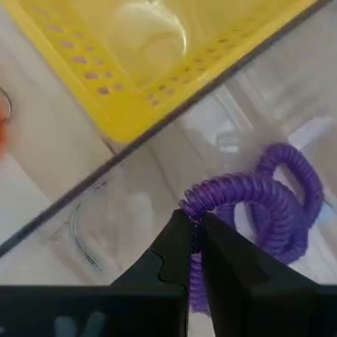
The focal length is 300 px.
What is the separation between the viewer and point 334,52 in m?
0.161

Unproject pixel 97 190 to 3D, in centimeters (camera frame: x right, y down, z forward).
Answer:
(-4.0, 1.2, 16.8)

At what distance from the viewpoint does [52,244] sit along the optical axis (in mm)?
173

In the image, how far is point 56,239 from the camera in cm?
17.3

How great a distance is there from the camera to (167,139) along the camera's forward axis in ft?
0.541

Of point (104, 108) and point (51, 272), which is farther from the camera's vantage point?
point (51, 272)

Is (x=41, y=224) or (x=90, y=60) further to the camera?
(x=41, y=224)

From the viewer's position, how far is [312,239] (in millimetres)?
182

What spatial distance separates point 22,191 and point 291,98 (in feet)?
0.511

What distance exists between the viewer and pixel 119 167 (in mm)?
167

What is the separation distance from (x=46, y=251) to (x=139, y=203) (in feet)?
0.200

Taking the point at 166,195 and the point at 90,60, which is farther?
the point at 166,195

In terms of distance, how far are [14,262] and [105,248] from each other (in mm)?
53

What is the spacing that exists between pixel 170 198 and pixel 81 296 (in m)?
0.137

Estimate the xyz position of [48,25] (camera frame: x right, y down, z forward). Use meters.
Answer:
(-0.043, -0.051, 0.107)

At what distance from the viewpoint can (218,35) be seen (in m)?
0.153

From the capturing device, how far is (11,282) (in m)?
0.176
